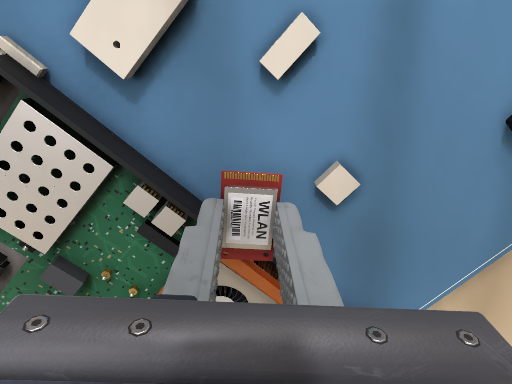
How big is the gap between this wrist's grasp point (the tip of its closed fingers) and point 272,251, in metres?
0.03

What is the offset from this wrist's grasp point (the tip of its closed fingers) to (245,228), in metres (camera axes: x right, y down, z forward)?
(-0.002, 0.006, 0.001)

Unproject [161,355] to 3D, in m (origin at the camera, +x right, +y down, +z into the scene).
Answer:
(-0.018, 0.031, 0.060)

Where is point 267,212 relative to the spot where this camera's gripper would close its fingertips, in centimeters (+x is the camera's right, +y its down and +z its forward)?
(0.9, -0.3, -0.2)

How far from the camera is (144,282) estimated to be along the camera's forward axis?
8.91 inches

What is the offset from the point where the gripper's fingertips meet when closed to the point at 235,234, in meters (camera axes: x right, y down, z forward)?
(-0.007, 0.009, 0.002)

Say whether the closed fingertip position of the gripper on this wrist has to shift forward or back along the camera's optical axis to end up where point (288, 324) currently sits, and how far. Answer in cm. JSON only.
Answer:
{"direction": "back", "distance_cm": 9.3}

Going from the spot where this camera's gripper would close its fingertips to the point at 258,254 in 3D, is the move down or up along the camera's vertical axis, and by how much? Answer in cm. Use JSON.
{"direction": "down", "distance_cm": 2.1}

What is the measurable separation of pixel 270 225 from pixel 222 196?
29 mm

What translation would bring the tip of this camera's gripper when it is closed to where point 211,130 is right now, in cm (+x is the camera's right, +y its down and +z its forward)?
(-2.3, -5.1, 3.0)

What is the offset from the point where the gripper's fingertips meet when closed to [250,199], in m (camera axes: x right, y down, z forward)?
(0.001, -0.009, -0.006)

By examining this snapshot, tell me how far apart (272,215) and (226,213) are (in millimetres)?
23

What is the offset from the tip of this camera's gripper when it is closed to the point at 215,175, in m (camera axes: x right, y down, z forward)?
(-0.023, -0.024, 0.042)

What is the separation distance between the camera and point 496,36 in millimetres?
178

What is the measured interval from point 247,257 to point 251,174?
0.05 meters

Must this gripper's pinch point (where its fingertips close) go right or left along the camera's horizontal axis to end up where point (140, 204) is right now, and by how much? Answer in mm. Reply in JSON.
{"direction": "left", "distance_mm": 65}

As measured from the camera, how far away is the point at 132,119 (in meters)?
0.19

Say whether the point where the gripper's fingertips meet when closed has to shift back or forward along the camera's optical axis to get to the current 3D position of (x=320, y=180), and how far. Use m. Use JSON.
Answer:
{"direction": "forward", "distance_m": 0.040}

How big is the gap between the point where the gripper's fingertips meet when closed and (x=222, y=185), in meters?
0.02

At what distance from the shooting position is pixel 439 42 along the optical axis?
178 mm
